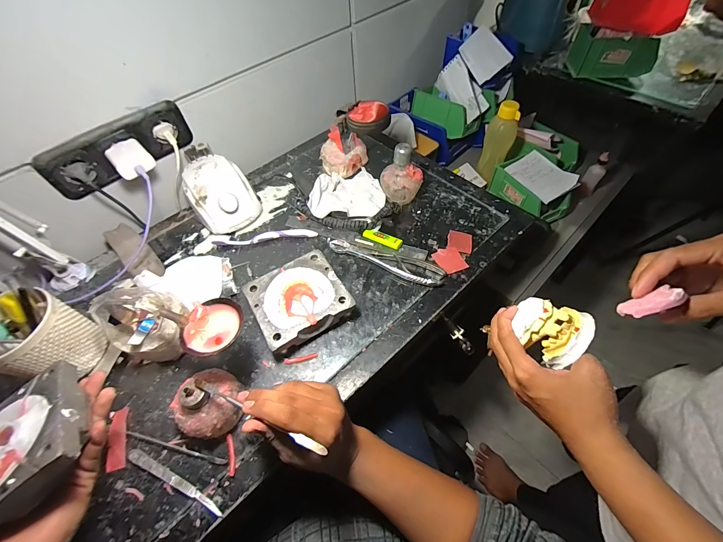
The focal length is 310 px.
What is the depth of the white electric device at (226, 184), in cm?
58.0
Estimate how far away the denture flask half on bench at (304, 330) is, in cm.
46.6
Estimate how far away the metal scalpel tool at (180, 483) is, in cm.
36.2
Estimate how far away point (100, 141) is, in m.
0.496
